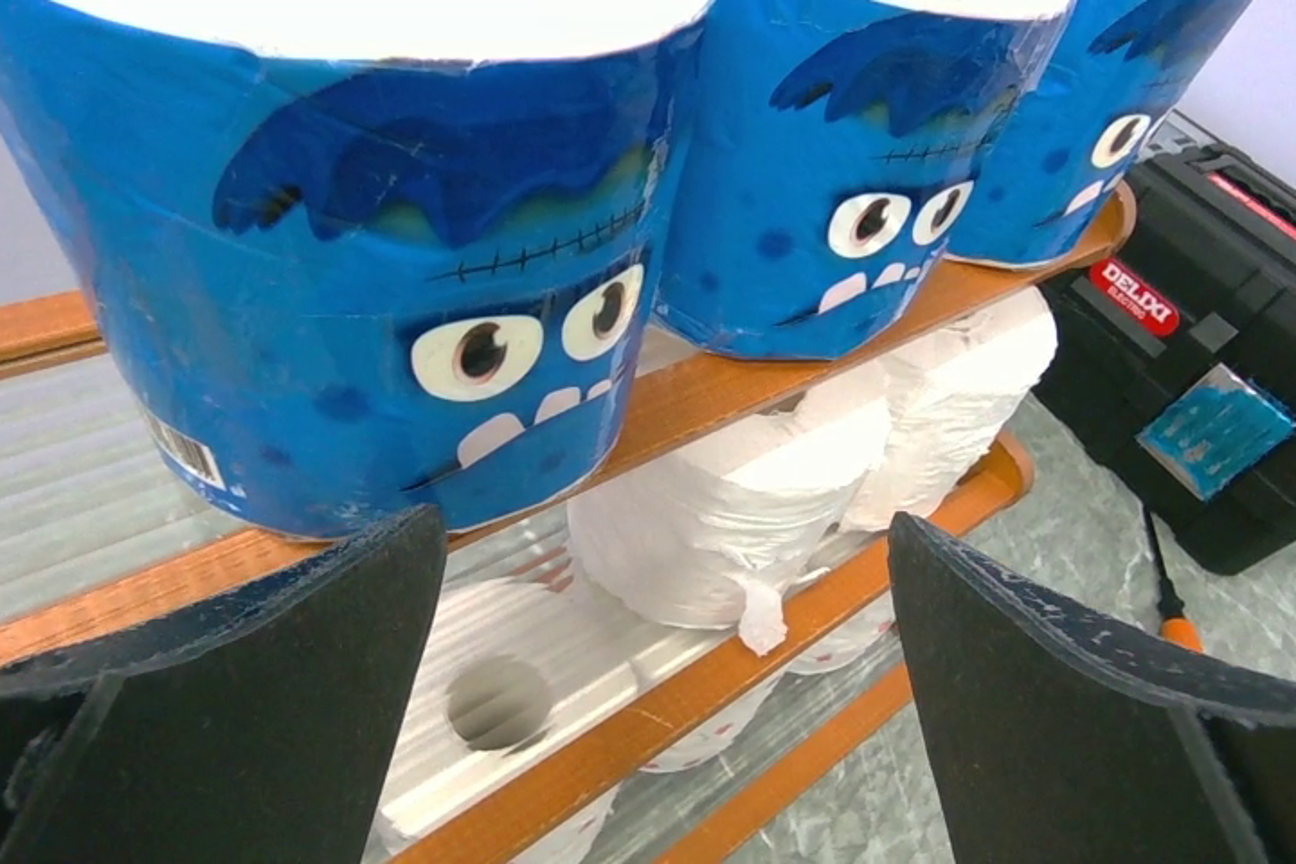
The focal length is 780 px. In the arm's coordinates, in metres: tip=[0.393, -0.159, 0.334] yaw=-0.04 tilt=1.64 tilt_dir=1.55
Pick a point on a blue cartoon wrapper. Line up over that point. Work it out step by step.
Blue cartoon wrapper: at (360, 233)
Going straight down, the gripper lands at: (574, 800)
Offset right in the image ≈ -0.050 m
Offset up in the image ≈ -0.002 m
Image right, in the arm's axes = (cos(yaw), sin(yaw)) = (cos(-0.04), sin(-0.04)) = (0.999, -0.040)
Image up, in the arm's axes = (-sin(yaw), cos(yaw)) = (0.040, 0.999)
Move = offset right · image right + offset up · image up = -0.050 · (0.999, -0.040) + (-0.002) · (0.040, 0.999) = (-0.050, 0.000) m
Goal = tip + move = (0.393, -0.159) + (-0.050, 0.000) = (0.343, -0.159) m
Length of the move = √((-0.050)² + 0.000²) = 0.050 m
Lined up to begin with (within 0.02 m)? 0.050 ≥ 0.02, so no
